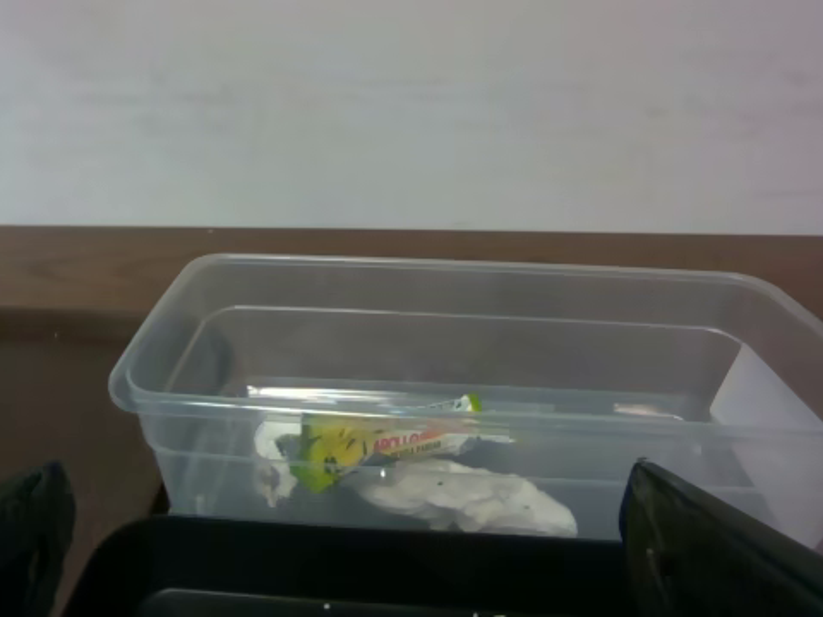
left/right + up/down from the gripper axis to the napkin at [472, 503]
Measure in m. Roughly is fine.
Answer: right: 0.06 metres / down: 0.11 metres
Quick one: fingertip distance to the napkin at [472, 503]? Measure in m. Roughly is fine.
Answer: 0.17 metres
